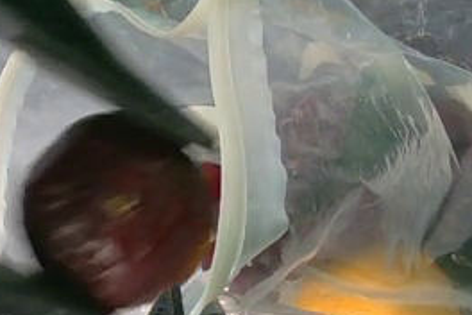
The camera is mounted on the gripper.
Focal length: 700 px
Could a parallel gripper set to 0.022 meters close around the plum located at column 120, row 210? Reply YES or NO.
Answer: NO.
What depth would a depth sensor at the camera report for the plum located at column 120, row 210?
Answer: That's 0.172 meters.
